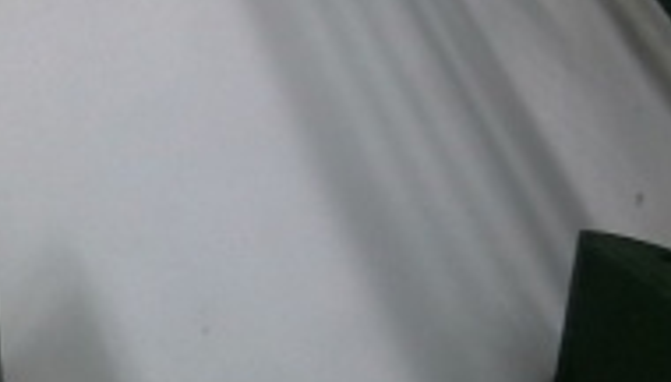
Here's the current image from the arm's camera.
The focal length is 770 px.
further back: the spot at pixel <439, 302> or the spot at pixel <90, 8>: the spot at pixel <90, 8>
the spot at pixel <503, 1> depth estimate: 145mm
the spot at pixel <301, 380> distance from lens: 102mm
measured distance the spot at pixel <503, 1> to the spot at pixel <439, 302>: 62mm
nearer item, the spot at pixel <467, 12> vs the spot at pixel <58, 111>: the spot at pixel <58, 111>
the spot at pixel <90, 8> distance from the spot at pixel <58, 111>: 23mm
